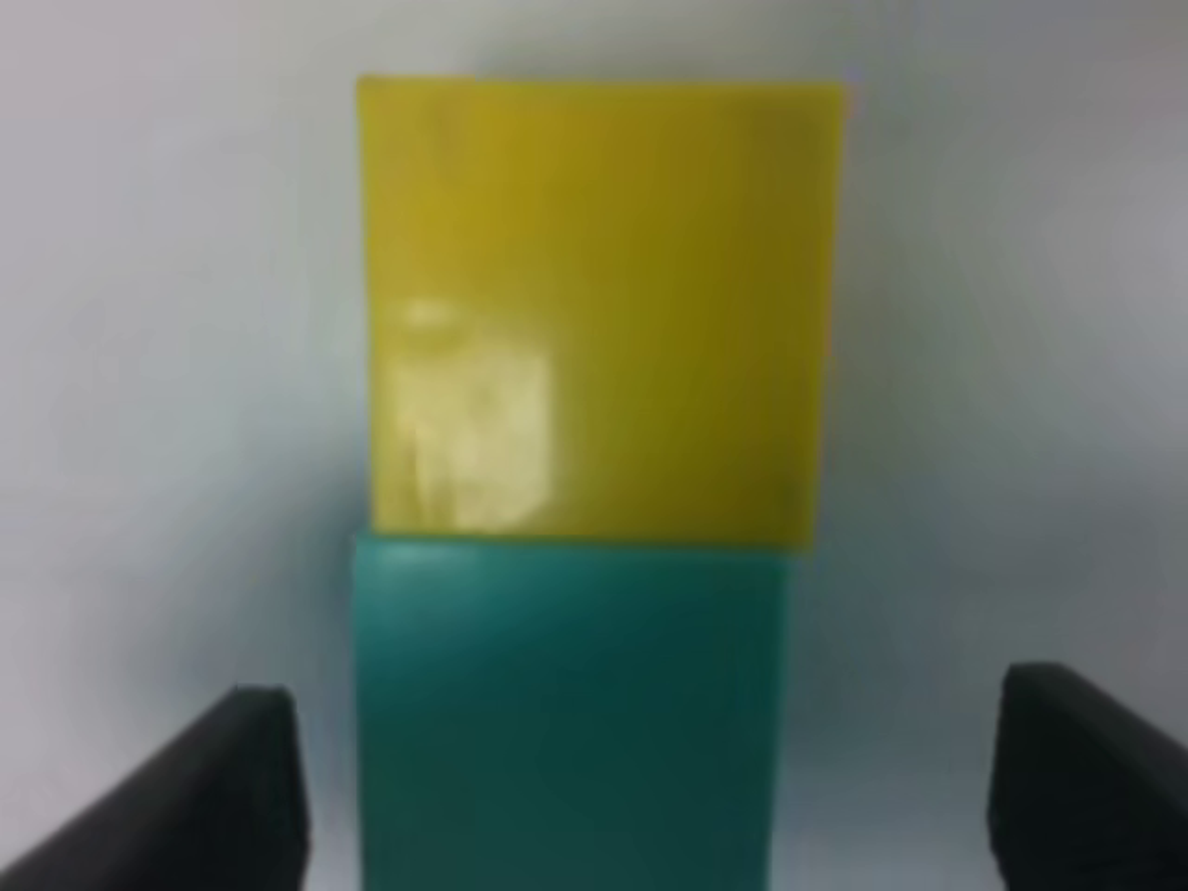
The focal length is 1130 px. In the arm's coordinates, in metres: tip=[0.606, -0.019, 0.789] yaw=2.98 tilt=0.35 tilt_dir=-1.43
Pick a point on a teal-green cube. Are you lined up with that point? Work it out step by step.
Teal-green cube: at (567, 717)
Going straight down, the gripper lands at: (621, 728)
Offset right in the image: about -0.004 m
Offset up in the image: about 0.005 m
Image right, in the arm's axes = (cos(yaw), sin(yaw)) = (cos(2.98), sin(2.98)) = (-0.987, 0.161)
Image up, in the arm's axes = (-sin(yaw), cos(yaw)) = (-0.161, -0.987)
Move = offset right * image right + offset up * image up = -0.004 * (-0.987, 0.161) + 0.005 * (-0.161, -0.987) = (0.003, -0.006) m
Target = tip + move = (0.606, -0.019) + (0.003, -0.006) = (0.609, -0.025) m
Length of the move = sqrt(0.003^2 + (-0.006)^2) = 0.007 m
Lined up (within 0.02 m)? 0.007 < 0.02, so yes
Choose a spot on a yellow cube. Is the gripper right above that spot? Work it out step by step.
Yellow cube: at (604, 309)
Going straight down, the gripper lands at: (621, 728)
Offset right in the image: about -0.001 m
Offset up in the image: about 0.044 m
Image right, in the arm's axes = (cos(yaw), sin(yaw)) = (cos(2.98), sin(2.98)) = (-0.987, 0.161)
Image up, in the arm's axes = (-sin(yaw), cos(yaw)) = (-0.161, -0.987)
Move = offset right * image right + offset up * image up = -0.001 * (-0.987, 0.161) + 0.044 * (-0.161, -0.987) = (-0.006, -0.044) m
Target = tip + move = (0.606, -0.019) + (-0.006, -0.044) = (0.600, -0.063) m
Length of the move = sqrt((-0.006)^2 + (-0.044)^2) = 0.044 m
Lined up (within 0.02 m)? 0.044 >= 0.02, so no
